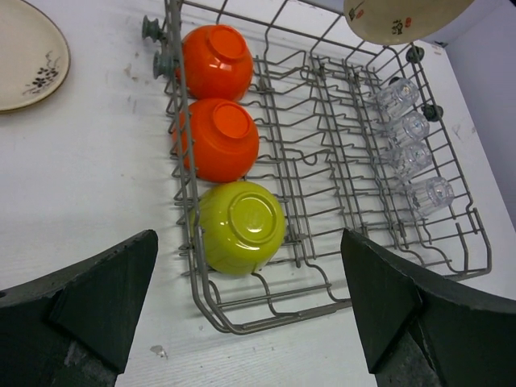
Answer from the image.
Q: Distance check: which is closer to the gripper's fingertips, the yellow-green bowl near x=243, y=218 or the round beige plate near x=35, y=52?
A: the yellow-green bowl
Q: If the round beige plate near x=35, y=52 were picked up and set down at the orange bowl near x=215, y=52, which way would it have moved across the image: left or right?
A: right
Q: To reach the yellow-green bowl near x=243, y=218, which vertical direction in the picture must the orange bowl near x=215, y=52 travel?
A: down
